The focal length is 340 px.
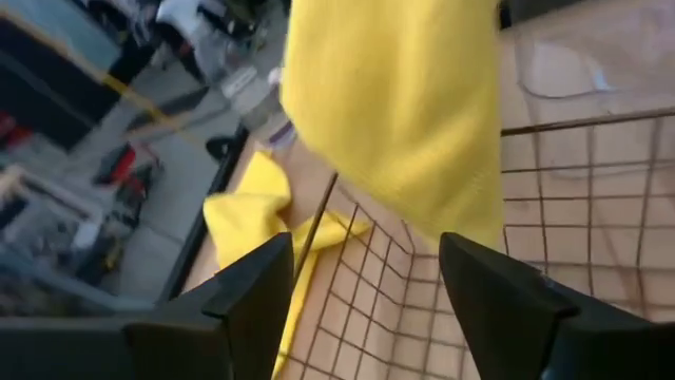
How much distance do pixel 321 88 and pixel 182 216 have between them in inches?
99.04

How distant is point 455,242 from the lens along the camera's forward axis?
0.099 meters

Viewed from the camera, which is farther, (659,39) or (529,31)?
(529,31)

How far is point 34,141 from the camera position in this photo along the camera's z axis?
3.370 m

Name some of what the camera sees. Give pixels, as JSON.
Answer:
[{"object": "towel", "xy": [402, 116]}]

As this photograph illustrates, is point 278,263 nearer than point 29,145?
Yes

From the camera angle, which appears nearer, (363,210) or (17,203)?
(363,210)

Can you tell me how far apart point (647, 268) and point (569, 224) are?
5.8cm

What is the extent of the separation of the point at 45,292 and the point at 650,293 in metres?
2.826

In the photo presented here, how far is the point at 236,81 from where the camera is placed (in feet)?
1.629

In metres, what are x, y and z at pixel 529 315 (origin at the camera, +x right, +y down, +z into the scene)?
(0.037, 0.023, 0.065)

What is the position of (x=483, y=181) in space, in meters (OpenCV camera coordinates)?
(0.064, -0.006, 0.152)

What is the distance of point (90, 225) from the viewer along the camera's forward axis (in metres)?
2.621

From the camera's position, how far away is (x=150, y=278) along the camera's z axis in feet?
7.030

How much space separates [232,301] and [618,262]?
0.298m

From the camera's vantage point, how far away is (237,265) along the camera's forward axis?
0.267 feet

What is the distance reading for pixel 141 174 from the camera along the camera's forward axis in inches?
113.01

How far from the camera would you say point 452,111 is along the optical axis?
5.61 inches
